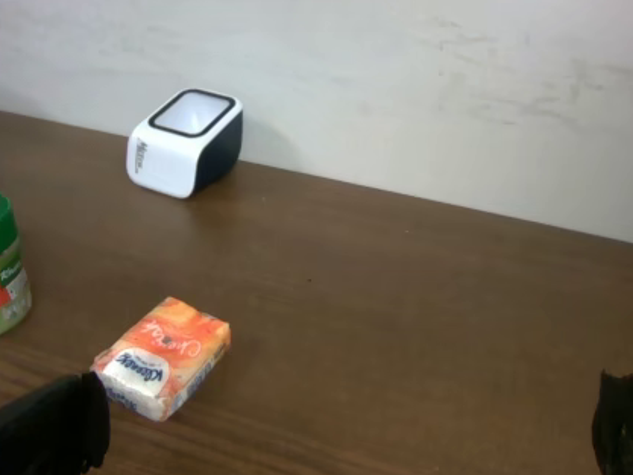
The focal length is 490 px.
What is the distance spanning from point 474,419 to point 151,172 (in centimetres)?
40.8

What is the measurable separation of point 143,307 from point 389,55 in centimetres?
38.2

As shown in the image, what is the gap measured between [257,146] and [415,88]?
0.217 m

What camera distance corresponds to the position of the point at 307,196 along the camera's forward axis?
1.938 ft

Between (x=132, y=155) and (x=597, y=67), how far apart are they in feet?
1.685

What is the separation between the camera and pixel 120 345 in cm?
30.8

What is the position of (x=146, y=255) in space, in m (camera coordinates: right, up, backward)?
(-0.151, -0.016, -0.447)

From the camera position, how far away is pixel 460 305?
43.4 centimetres

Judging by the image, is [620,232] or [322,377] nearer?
[322,377]

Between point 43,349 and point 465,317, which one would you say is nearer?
point 43,349

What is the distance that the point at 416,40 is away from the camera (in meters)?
0.542

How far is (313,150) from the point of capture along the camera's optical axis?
63.6 cm

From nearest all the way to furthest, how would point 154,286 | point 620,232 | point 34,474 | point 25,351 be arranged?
1. point 34,474
2. point 25,351
3. point 154,286
4. point 620,232

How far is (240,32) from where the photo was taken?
586 millimetres

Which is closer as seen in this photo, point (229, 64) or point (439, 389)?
point (439, 389)

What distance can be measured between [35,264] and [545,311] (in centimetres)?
44.4

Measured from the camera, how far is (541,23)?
1.653ft

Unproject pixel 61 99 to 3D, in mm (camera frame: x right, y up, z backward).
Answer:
(-351, 191, -688)

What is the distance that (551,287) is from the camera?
18.79 inches

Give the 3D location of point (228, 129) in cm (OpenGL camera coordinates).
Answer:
(-9.9, 12.3, -56.2)

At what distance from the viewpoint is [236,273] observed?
17.18 inches

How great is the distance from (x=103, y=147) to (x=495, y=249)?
1.647 feet

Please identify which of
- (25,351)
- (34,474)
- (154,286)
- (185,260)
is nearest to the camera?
(34,474)
